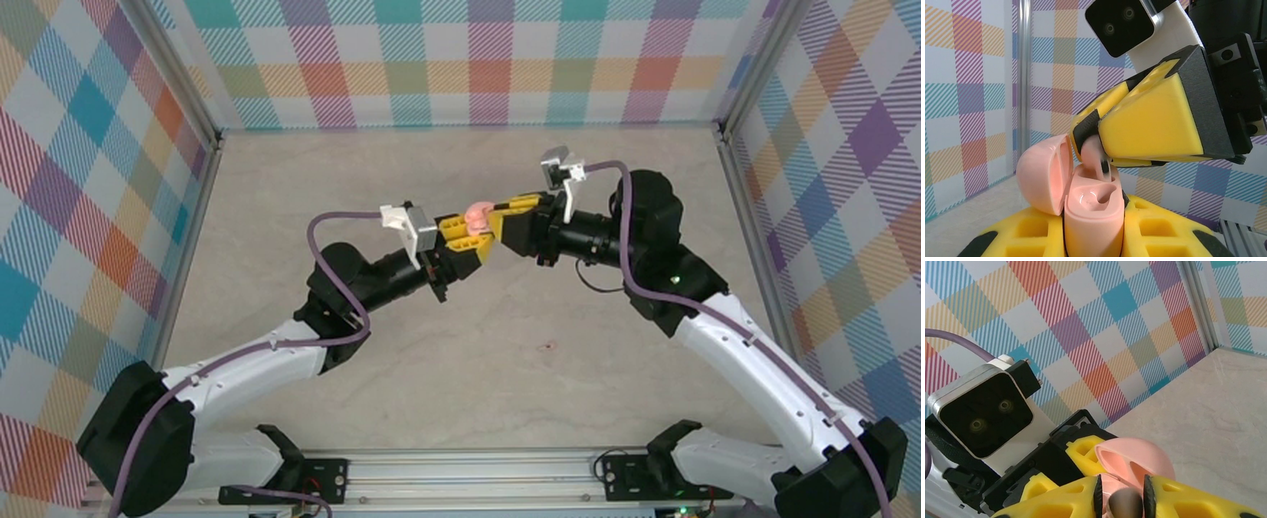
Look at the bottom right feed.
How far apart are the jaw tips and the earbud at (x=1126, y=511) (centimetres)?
0.8 centimetres
